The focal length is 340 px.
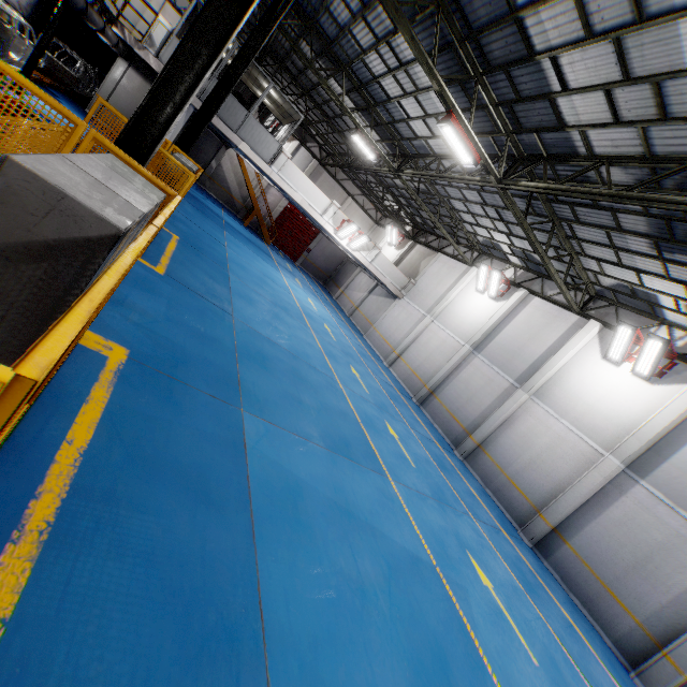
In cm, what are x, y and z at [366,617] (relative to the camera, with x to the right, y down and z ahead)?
(28, 329, 412)

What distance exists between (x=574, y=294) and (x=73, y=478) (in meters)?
18.2

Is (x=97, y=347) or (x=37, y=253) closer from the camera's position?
(x=37, y=253)

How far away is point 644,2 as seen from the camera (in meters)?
5.50

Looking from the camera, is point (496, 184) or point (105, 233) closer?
point (105, 233)

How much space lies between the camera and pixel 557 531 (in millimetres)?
11594

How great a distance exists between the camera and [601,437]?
475 inches

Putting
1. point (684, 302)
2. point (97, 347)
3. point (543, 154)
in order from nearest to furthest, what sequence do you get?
point (97, 347) → point (543, 154) → point (684, 302)

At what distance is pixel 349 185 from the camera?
31516mm

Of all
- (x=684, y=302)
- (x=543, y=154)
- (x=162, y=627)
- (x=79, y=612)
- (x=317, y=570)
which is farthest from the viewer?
(x=684, y=302)

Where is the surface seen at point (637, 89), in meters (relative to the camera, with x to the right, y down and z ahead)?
(5.71, -4.93, 6.68)

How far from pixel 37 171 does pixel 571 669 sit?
1088cm

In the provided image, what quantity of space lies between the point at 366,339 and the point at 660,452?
55.4 ft

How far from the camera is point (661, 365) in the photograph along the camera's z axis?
39.0ft

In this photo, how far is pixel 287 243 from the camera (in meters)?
32.3

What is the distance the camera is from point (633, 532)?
405 inches

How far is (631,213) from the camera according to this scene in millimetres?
9328

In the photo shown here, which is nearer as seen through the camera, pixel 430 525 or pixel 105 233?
pixel 105 233

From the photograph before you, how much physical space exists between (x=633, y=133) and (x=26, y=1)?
14.7m

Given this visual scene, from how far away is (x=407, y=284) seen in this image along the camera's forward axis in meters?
24.1

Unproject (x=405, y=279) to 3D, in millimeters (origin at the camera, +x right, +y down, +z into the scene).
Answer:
(4307, -4457, 23969)

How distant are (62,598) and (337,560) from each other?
3.09 metres

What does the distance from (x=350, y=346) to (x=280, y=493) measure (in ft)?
44.9
